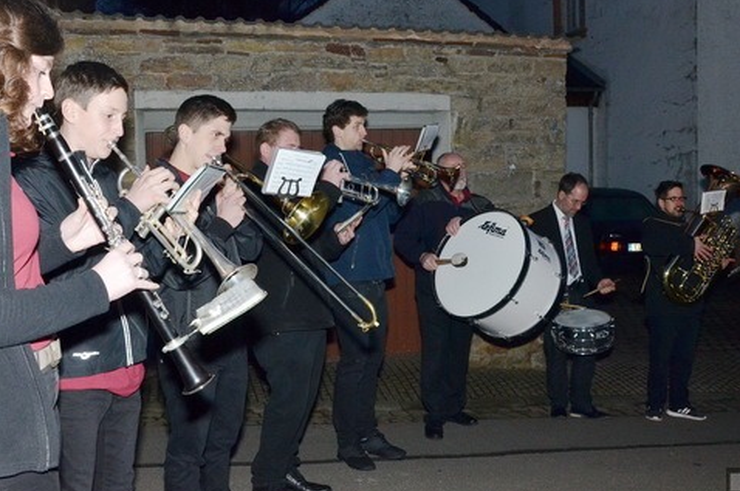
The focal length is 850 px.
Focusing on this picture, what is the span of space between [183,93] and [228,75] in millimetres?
431

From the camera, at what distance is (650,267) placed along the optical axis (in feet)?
22.6

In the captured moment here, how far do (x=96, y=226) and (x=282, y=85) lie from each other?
17.3ft

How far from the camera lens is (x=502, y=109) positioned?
838 centimetres

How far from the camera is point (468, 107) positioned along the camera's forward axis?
8.27m

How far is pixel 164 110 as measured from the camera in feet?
24.4

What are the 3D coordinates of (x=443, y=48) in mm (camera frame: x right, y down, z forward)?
(705, -1889, 8162)

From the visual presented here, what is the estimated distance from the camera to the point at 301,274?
4756 mm

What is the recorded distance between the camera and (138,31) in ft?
23.5

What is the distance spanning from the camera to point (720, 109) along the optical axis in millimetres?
15636

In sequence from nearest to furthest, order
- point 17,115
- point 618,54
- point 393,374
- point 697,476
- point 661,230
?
point 17,115, point 697,476, point 661,230, point 393,374, point 618,54

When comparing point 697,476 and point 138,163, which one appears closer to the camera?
point 697,476

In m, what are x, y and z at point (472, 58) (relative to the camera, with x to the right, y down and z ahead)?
(1.00, -1.82, 8.27)

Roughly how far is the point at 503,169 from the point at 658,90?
9.50 metres

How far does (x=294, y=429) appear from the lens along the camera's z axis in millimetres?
4723

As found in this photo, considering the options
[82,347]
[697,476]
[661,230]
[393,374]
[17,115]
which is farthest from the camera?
[393,374]

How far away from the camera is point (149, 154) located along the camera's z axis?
7.82 metres

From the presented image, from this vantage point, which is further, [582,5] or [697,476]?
[582,5]

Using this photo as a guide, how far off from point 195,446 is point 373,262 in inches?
75.4

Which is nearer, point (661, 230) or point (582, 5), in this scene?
point (661, 230)

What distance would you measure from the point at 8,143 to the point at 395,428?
4847mm

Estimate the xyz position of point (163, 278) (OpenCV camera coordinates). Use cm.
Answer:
(-90, 14, 369)

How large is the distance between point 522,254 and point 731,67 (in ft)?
38.9
